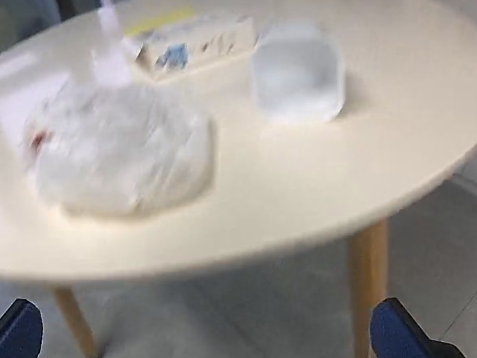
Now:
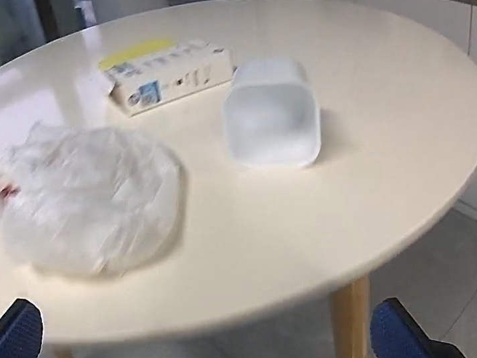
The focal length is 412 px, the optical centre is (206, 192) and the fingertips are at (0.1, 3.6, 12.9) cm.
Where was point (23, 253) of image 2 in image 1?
[58, 192]
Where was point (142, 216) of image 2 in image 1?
[175, 159]
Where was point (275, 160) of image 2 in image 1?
[300, 113]
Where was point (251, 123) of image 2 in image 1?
[276, 82]
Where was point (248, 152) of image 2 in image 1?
[274, 105]
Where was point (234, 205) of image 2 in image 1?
[262, 152]
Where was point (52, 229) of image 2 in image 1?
[88, 167]
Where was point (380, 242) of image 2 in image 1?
[399, 187]
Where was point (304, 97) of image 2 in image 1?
[327, 55]
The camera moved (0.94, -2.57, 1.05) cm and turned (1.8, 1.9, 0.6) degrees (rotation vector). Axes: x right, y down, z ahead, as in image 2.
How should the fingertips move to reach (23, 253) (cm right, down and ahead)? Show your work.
In image 1: (58, 192)
Lens distortion: too large to triangulate
Estimated depth ≈ 22.0 cm
Right of the camera ≈ -10.6 cm
Down from the camera ≈ 3.6 cm
Offset = (right, down, depth) − fingertips = (-10.6, 3.6, 22.0) − (0.1, 3.6, 12.9) = (-10.7, 0.0, 9.1) cm
Between the fingers? no
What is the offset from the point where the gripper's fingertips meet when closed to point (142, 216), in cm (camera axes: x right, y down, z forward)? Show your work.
In image 1: (175, 159)
Lens distortion: small
Corrected for the turn = (175, 159) rotated by (-1.8, -1.9, -0.6) degrees = (161, 172)
Parallax in y = 172 − 216 = -44 px
Pixels from centre = 172 − 192 = -20 px
Depth = (focal length × move down − pixels from centre × move ahead) / parallax = (412 × (-2.57) − (-20) × 1.05) / (-44) = (-1058.84 − (-21)) / (-44) = -1037.84 / (-44) = 23.6 cm
Right of the camera = (x − centre x) × depth / focal length = (142 − 206) × 23.6 / 412 = -3.7 cm
Down from the camera = (y − centre y) × depth / focal length = (216 − 192) × 23.6 / 412 = 1.4 cm
Offset = (right, down, depth) − fingertips = (-3.7, 1.4, 23.6) − (0.1, 3.6, 12.9) = (-3.8, -2.2, 10.7) cm
Between the fingers? no
